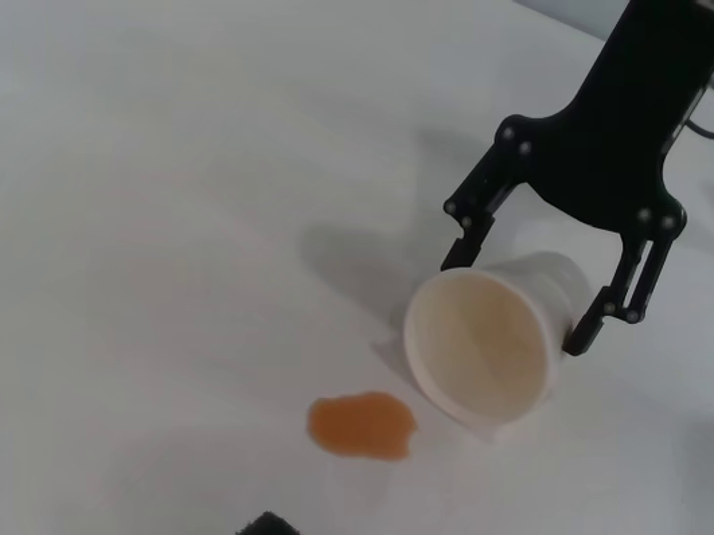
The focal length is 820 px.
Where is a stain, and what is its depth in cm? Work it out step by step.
Position in the image: (361, 425)
Edges: (307, 418), (414, 429)
Apparent span = √((414 − 307)² + (429 − 418)²) = 108 px
True span ≈ 4.7 cm
Distance = focal length × true span ÷ apparent span = 820 × 4.7 ÷ 108 = 35.7 cm
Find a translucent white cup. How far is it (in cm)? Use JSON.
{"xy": [484, 346], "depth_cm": 38.0}
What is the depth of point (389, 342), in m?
0.39
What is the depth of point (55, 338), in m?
0.33
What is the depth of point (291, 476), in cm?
31.7
